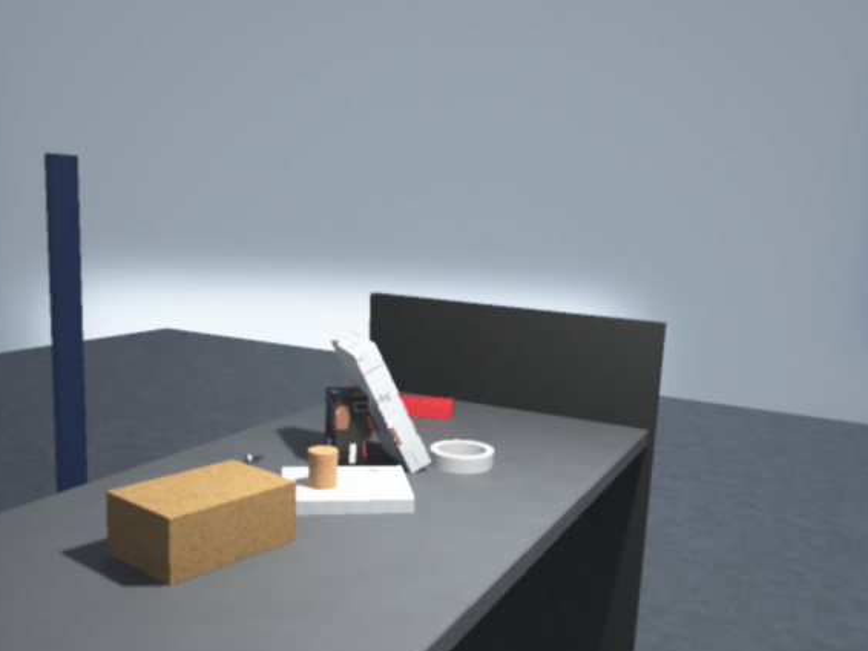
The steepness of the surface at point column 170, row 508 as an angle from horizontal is 1 deg.
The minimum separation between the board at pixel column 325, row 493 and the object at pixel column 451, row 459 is 7.6 cm.
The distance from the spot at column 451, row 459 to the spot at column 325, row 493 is 23.7 cm.
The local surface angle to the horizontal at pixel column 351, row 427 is 90 deg.
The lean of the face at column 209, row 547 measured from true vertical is 0 deg.
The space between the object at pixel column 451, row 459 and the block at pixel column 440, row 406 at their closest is 22.6 cm.
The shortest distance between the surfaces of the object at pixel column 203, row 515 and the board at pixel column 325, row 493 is 4.2 cm.
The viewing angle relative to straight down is 82 deg.
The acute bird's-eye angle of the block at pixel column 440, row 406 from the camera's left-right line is 5 deg.
